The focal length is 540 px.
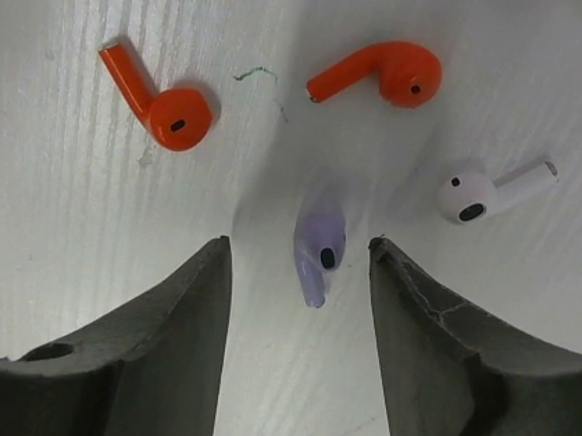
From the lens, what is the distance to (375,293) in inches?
5.67

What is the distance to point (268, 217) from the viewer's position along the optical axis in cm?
15.5

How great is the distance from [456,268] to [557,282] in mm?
31

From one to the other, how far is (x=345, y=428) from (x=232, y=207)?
95 mm

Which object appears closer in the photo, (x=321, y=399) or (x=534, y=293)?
(x=534, y=293)

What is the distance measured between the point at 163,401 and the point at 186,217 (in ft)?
0.269

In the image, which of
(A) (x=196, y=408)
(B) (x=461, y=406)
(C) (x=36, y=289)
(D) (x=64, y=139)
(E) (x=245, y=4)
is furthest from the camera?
(C) (x=36, y=289)

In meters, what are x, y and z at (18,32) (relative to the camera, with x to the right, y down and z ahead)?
(-0.068, -0.046, 0.134)

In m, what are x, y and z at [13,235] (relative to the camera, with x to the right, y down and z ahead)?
(-0.083, 0.005, 0.164)

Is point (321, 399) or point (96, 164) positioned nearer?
point (96, 164)

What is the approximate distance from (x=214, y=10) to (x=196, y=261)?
0.060 metres

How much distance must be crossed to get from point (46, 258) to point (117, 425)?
12.0 cm

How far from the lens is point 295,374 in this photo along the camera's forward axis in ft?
0.606

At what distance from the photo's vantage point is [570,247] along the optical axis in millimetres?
155

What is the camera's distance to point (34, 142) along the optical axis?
148 mm

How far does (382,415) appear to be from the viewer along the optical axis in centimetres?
19.2

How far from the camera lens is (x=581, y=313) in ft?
0.544

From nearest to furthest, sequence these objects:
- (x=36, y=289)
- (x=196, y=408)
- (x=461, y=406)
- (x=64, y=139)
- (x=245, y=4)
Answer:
(x=461, y=406) → (x=196, y=408) → (x=245, y=4) → (x=64, y=139) → (x=36, y=289)

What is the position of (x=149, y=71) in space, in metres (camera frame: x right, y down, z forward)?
(-0.036, -0.037, 0.136)

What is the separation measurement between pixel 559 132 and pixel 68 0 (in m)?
0.128

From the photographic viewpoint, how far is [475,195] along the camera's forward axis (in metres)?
0.135

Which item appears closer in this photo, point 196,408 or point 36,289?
point 196,408

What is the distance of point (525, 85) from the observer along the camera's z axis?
0.132m
